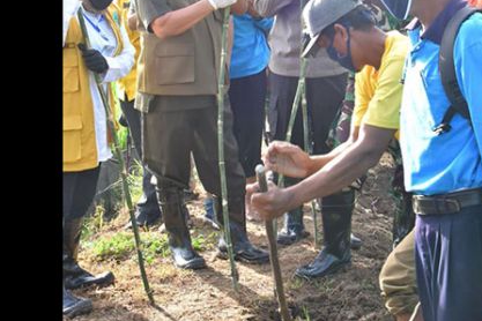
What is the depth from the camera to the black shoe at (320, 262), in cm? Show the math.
Edges: (299, 277), (349, 251)
Actual span across the view ~ 39.0 cm
Span in pixels = sqrt((349 - 299)**2 + (277 - 251)**2) = 56 px
Focal length ~ 790 px
Distance from the camera = focal length * actual span / span in pixels = 790 * 39.0 / 56 = 550.2 cm
